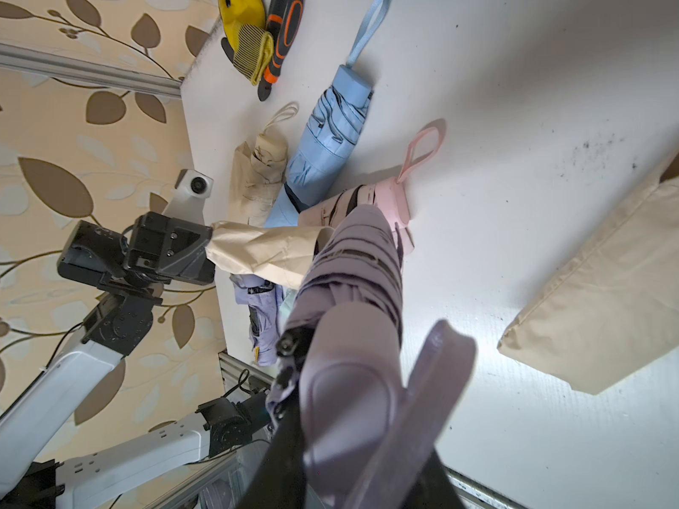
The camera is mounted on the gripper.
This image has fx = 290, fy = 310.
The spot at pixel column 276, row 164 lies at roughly 0.453 m from the camera.
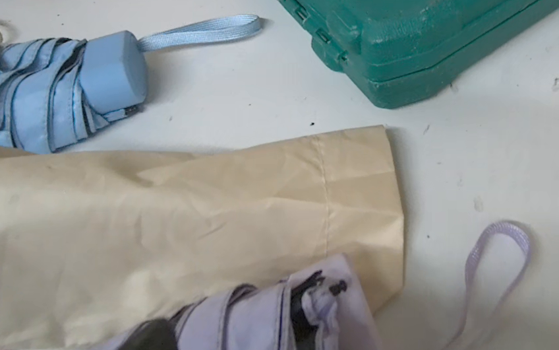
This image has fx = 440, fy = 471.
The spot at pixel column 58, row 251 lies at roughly 0.186 m from the camera.
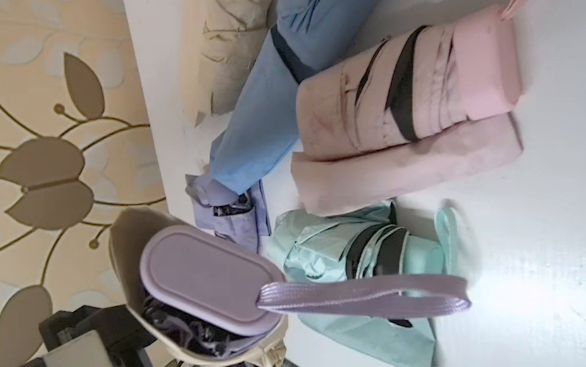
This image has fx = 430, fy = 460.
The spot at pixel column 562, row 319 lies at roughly 0.254 m from the camera.
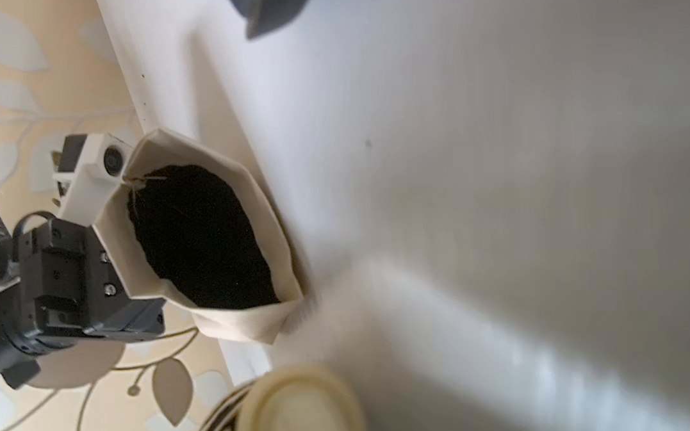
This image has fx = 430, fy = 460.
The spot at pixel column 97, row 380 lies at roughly 0.515 m from the camera.
